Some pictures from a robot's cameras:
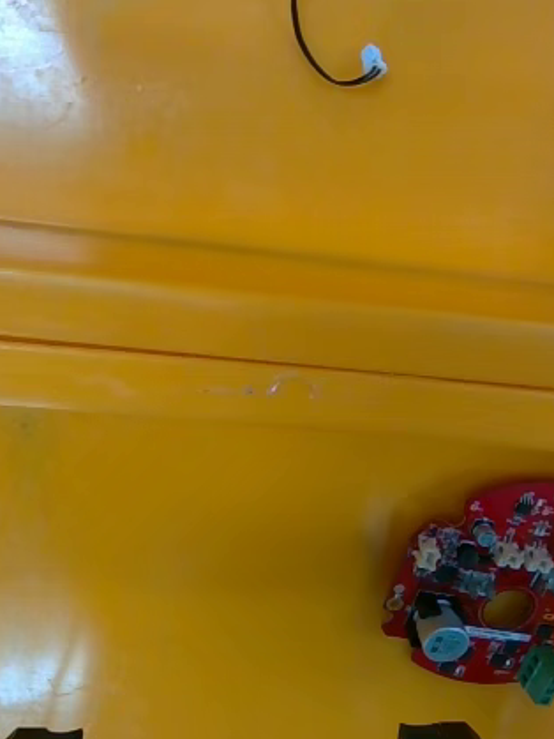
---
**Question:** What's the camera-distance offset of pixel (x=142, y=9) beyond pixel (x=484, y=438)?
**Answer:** by 2.6 cm

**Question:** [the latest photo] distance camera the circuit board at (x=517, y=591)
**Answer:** 25.0 cm or so.

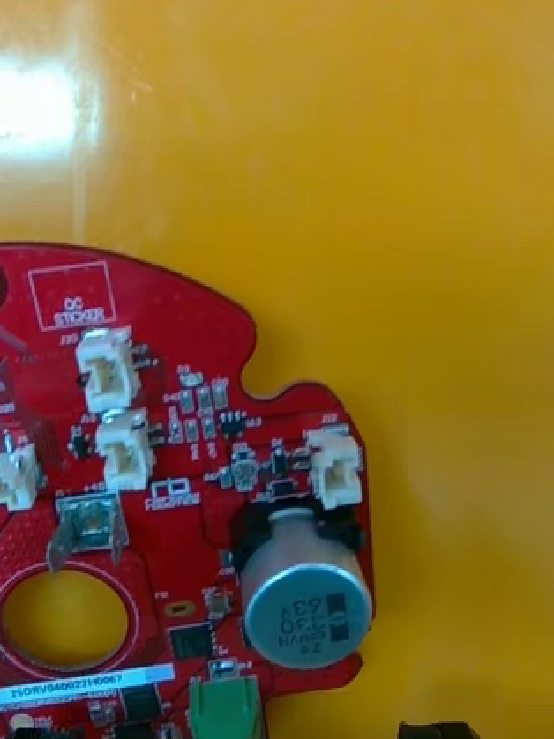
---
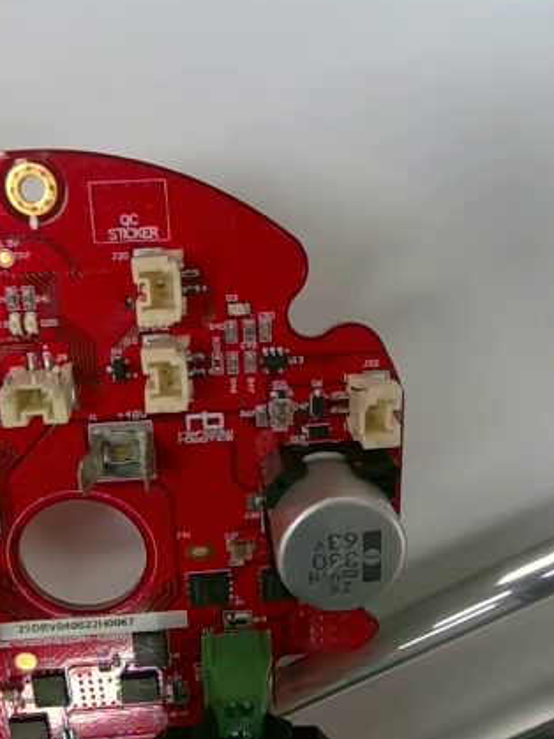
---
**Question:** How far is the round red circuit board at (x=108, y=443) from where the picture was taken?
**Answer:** Around 9.8 cm.

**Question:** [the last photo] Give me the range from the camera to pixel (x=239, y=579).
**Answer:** Its depth is about 10.7 cm.

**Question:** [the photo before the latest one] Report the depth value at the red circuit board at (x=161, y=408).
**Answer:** It's about 9.0 cm away.

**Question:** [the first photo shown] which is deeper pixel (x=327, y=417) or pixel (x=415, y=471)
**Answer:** Pixel (x=415, y=471).

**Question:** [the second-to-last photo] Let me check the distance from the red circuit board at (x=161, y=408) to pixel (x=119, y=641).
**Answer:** My estimate is 4.0 cm.

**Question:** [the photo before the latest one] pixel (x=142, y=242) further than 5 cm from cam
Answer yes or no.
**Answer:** Yes.

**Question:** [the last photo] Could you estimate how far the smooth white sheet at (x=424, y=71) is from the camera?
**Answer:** The smooth white sheet at (x=424, y=71) sits about 12.3 cm away.

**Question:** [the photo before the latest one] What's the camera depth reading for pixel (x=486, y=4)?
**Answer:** 9.8 cm from the camera.

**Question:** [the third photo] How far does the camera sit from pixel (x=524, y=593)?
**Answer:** It's about 14.4 cm away.

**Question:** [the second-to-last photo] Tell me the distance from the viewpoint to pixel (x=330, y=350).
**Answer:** It's roughly 10.4 cm from the lens.

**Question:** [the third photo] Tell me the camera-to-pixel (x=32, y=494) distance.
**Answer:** That's 9.8 cm.

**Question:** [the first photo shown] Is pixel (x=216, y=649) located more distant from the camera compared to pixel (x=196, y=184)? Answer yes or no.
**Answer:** Yes.

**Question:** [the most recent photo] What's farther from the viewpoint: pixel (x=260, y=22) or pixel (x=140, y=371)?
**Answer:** It would be pixel (x=260, y=22).

